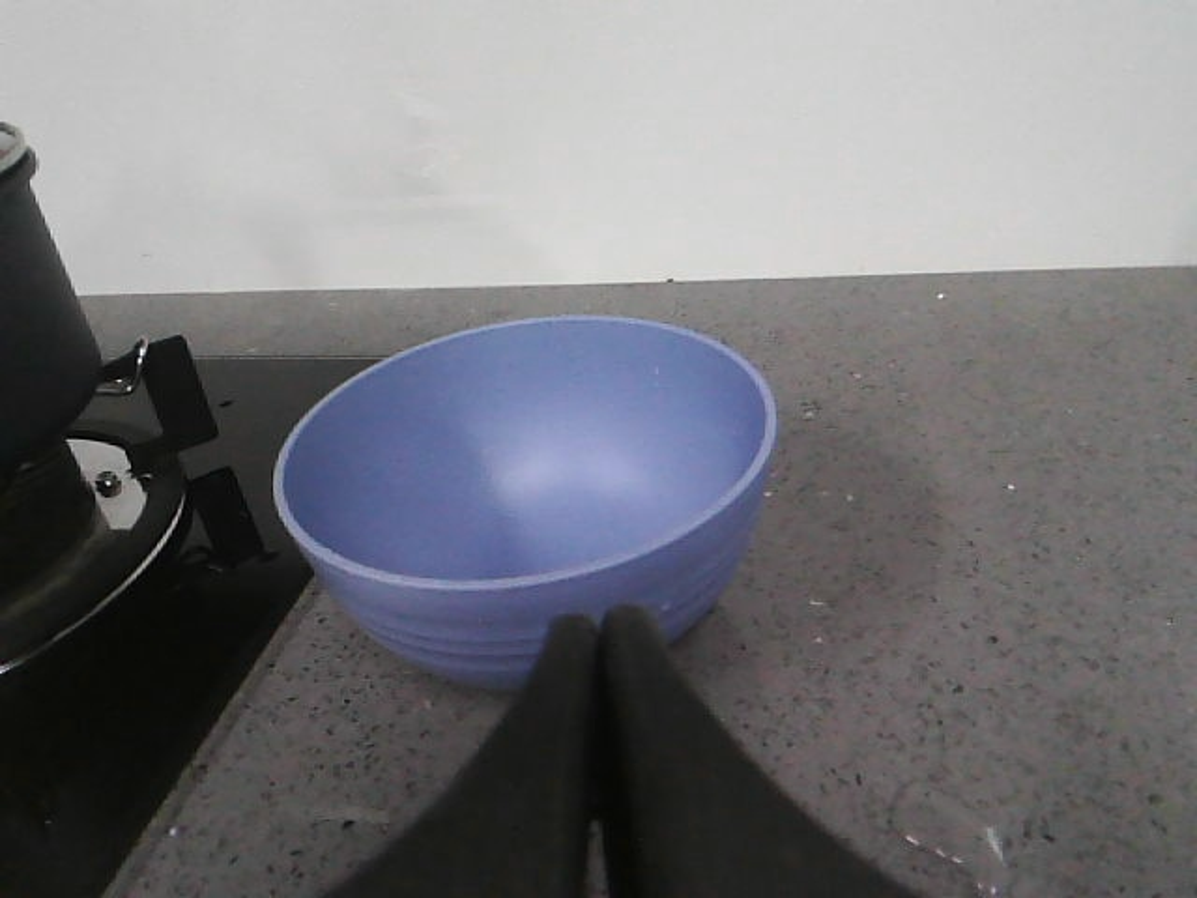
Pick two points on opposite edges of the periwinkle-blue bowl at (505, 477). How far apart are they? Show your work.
Real size ≈ 12.9 cm
Edges: (312, 562), (775, 422)
Size in the image = √((775 − 312)² + (562 − 422)²) = 484 px
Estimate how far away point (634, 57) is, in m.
0.486
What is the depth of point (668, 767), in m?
0.078
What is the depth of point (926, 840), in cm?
22.7
